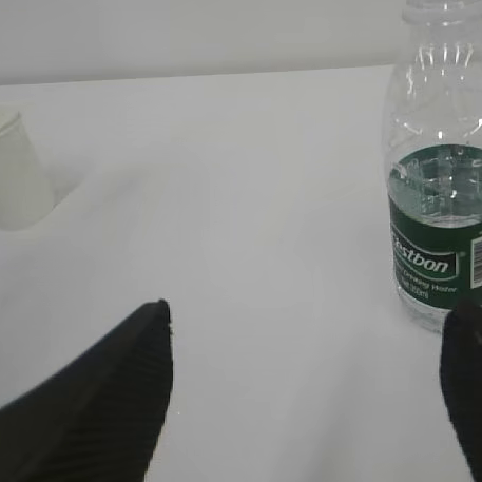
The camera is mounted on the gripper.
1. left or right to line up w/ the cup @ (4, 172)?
left
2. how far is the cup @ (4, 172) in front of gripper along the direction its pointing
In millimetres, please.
274 mm
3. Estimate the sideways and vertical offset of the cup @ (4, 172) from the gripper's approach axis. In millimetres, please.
left by 218 mm; down by 63 mm
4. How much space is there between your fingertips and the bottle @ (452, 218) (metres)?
0.123 m
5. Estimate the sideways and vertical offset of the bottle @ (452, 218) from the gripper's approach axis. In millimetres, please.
right by 67 mm; down by 23 mm
